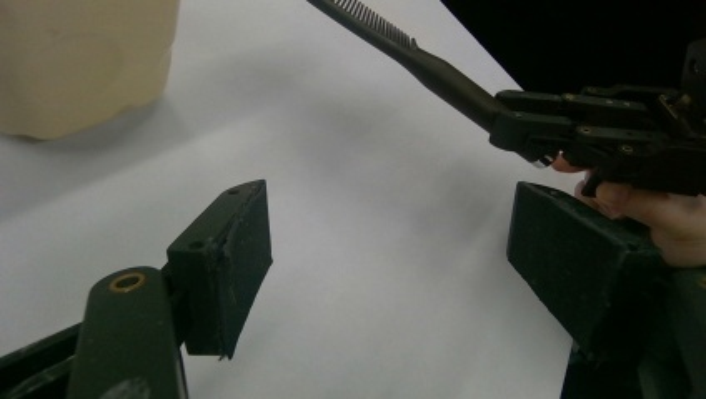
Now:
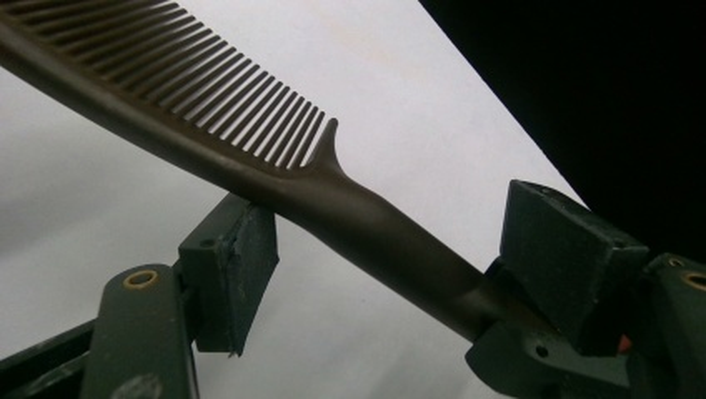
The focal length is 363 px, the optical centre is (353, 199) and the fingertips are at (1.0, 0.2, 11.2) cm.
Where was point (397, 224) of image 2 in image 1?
[452, 72]
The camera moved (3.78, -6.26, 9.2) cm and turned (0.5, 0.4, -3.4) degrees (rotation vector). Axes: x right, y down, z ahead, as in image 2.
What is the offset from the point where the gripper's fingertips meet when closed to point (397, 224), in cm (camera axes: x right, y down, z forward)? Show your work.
In image 1: (452, 72)
Lens distortion: small
With the camera's turn undone = (452, 72) rotated by (-0.5, -0.4, 3.4) degrees = (456, 82)
Shift in y = 82 - 224 = -142 px
Pixels from centre = 82 - 199 = -117 px
Depth = (focal length * move down - pixels from centre * move ahead) / shift = (363 * (-6.26) - (-117) * 9.2) / (-142) = (-2272.38 - (-1076.4)) / (-142) = -1195.98 / (-142) = 8.4 cm
Right of the camera = (x - centre x) * depth / focal length = (397 - 353) * 8.4 / 363 = 1.0 cm
Down from the camera = (y - centre y) * depth / focal length = (224 - 199) * 8.4 / 363 = 0.6 cm
Offset = (right, down, depth) - fingertips = (1.0, 0.6, 8.4) - (1.0, 0.2, 11.2) = (0.0, 0.4, -2.8) cm
Between the fingers? maybe
